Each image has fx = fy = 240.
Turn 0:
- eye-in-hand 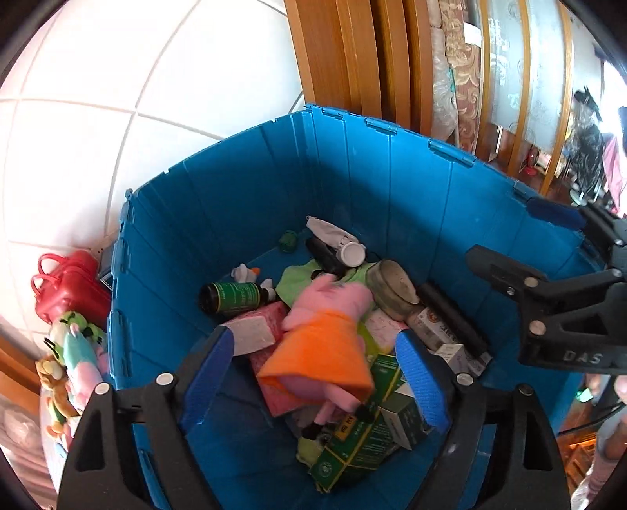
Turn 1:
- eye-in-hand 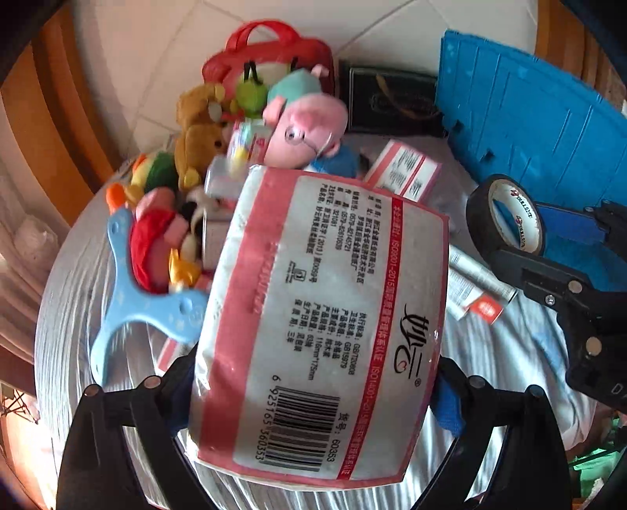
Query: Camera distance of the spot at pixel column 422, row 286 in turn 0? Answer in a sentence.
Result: Its depth is about 13.6 inches.
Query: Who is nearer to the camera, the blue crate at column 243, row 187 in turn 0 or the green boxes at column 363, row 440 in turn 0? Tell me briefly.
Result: The green boxes, by the look of it.
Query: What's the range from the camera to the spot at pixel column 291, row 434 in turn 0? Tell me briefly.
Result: Maybe 12.0 inches.
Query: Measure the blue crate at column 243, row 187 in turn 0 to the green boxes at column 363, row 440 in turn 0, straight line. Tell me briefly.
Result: approx 18.8 inches
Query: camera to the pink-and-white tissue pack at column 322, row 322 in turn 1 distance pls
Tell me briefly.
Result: Depth: 2.8 inches.
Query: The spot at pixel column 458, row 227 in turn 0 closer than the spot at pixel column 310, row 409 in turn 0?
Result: yes
